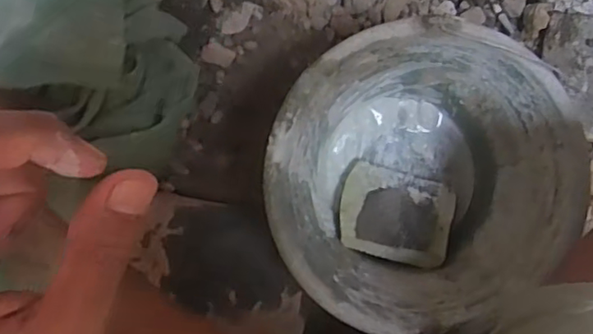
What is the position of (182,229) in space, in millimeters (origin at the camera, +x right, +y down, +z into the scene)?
(-103, 58, 587)

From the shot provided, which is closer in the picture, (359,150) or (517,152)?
(517,152)

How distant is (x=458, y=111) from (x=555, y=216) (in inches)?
6.18

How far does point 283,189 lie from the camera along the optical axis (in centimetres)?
47.1

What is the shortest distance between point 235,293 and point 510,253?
0.259m

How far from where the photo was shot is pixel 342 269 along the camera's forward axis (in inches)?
20.44

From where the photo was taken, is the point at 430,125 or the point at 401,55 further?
the point at 430,125

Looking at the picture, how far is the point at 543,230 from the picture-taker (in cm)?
49.6

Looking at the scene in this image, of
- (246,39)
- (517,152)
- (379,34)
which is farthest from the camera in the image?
(246,39)

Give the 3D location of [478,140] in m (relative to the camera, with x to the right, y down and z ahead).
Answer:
(0.188, -0.028, 0.592)

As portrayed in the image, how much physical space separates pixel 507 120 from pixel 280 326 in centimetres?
29.2

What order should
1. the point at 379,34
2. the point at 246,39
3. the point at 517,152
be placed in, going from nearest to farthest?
the point at 379,34 → the point at 517,152 → the point at 246,39

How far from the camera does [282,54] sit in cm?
58.8

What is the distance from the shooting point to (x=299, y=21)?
58.4 centimetres

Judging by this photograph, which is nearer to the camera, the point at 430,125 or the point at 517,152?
the point at 517,152

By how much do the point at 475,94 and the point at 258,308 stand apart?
291 mm

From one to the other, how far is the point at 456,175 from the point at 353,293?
0.204 m

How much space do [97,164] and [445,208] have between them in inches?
17.00

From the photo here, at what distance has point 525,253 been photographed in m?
0.504

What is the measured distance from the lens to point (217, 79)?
0.605 metres

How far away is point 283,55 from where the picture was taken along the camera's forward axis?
23.15 inches

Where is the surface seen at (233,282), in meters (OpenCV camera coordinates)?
(-0.056, 0.109, 0.592)

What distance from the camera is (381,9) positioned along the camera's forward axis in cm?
60.6
